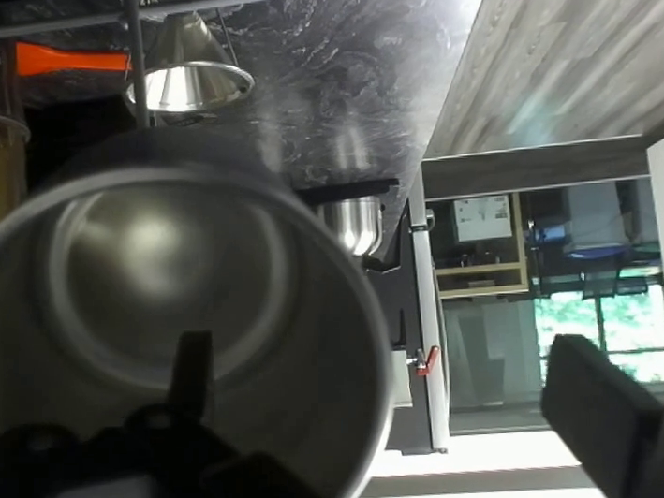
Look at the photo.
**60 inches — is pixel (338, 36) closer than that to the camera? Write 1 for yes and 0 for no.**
1

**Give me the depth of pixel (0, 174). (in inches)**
Around 19.6 inches

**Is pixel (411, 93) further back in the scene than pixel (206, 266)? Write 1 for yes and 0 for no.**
1

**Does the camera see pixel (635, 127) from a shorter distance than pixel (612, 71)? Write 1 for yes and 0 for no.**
0

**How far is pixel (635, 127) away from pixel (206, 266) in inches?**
Around 206.0 inches

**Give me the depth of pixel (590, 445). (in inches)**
Around 5.8 inches

